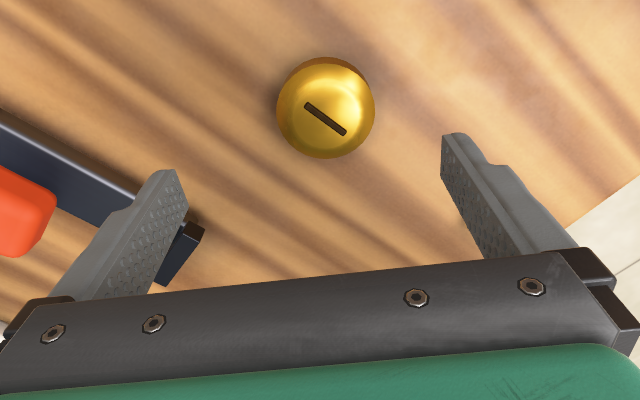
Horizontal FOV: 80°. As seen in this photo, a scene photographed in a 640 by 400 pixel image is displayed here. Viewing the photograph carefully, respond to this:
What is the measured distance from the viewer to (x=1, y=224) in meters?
0.198

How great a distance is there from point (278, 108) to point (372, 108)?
0.172ft

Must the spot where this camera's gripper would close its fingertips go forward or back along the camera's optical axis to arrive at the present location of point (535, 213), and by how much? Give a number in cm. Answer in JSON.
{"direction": "back", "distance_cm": 5.9}

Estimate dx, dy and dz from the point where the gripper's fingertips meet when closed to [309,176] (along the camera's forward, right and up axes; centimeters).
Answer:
(9.3, -0.2, 0.4)

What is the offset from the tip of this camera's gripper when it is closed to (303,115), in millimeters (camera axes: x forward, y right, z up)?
(47, -4, 35)

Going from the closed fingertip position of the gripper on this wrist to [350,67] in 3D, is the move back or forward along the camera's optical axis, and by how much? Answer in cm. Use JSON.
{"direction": "forward", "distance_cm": 4.5}

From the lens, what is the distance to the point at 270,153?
0.815 ft

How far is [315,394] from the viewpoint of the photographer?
58mm

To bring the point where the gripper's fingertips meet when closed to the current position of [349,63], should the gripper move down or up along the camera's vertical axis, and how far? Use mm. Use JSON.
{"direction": "up", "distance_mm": 65}

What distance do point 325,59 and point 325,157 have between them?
2.17 inches

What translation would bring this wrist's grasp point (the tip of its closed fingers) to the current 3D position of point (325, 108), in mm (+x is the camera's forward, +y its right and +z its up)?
(45, 8, 38)

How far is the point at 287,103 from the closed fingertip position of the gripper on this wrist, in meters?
0.062

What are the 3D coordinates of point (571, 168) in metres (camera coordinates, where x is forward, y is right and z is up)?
(0.253, 0.165, 0.021)

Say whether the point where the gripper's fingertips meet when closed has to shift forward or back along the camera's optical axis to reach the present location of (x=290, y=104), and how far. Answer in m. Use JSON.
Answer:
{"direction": "forward", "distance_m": 0.045}

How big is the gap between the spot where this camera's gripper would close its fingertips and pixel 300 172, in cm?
9.2

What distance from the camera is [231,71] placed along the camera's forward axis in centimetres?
22.1

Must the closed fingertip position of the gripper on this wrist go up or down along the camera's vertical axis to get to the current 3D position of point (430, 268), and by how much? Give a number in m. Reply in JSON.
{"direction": "down", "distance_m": 0.026}

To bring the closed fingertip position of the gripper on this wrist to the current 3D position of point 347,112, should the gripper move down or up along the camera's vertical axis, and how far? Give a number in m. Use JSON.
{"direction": "up", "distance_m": 0.036}

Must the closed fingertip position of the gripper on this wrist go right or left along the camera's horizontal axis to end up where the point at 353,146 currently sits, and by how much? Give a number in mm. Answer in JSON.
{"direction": "right", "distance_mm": 24}

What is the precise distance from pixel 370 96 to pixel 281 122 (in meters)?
0.052
